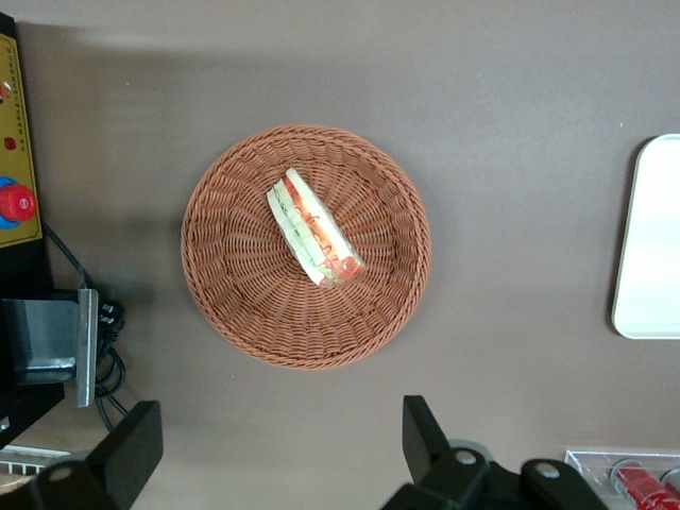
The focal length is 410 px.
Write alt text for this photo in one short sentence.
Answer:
A wrapped sandwich sits in a round woven basket on a plain grey surface, with robot gripper parts at the bottom.
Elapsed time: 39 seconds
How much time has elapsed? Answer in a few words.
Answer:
39 seconds
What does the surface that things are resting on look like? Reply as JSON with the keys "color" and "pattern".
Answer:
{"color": "grey", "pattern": "plain"}
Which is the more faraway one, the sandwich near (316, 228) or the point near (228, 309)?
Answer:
the point near (228, 309)
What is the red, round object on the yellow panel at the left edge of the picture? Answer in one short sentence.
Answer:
It is a red push button with a blue base.
